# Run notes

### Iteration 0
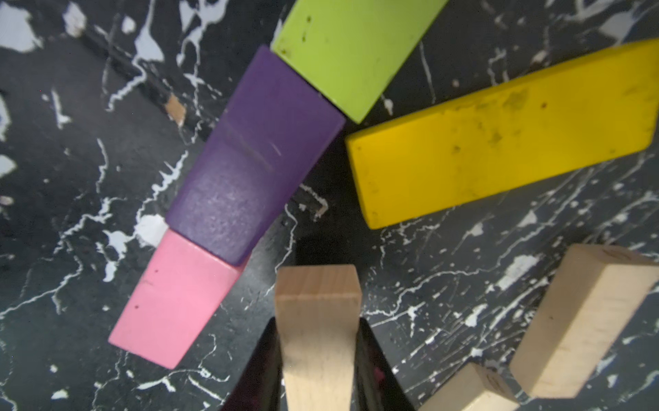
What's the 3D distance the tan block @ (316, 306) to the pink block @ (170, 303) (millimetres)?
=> The distance is about 57 millimetres.

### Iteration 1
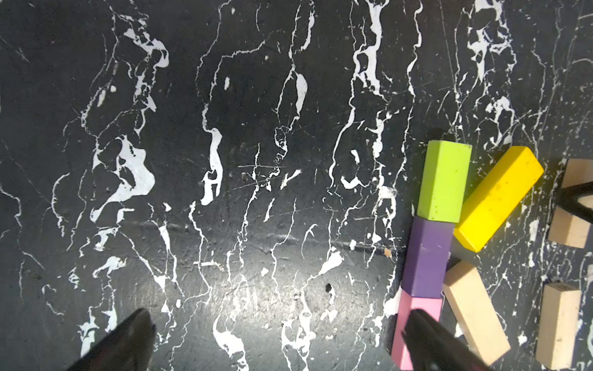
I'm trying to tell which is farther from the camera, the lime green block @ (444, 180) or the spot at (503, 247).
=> Probably the spot at (503, 247).
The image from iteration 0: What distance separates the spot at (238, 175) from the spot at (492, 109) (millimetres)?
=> Somewhere around 77 millimetres.
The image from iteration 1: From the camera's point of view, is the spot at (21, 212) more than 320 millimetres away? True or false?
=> False.
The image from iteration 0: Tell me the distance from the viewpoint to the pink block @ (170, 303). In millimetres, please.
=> The depth is 87 millimetres.
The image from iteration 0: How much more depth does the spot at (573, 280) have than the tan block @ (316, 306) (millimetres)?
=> 23 millimetres.
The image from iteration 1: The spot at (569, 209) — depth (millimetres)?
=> It's about 241 millimetres away.
